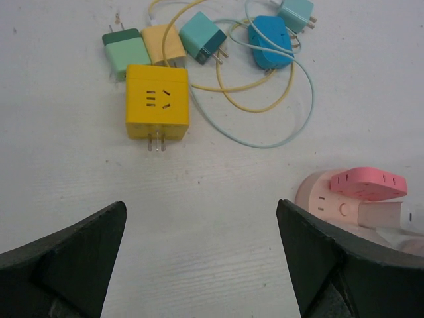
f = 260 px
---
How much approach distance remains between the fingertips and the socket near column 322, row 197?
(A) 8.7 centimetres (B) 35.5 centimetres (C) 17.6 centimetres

A

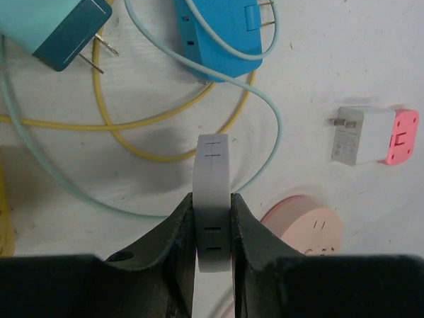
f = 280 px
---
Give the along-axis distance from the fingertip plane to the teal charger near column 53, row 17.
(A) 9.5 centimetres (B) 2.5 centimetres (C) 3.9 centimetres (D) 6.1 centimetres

C

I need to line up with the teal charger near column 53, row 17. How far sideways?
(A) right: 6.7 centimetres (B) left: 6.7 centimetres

B

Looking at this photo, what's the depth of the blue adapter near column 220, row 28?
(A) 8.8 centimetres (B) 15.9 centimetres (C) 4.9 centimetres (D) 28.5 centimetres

B

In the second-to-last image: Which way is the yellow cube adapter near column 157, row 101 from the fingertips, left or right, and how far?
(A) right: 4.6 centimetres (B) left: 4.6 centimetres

B

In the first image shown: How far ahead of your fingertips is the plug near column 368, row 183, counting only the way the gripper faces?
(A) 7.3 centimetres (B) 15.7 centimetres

A

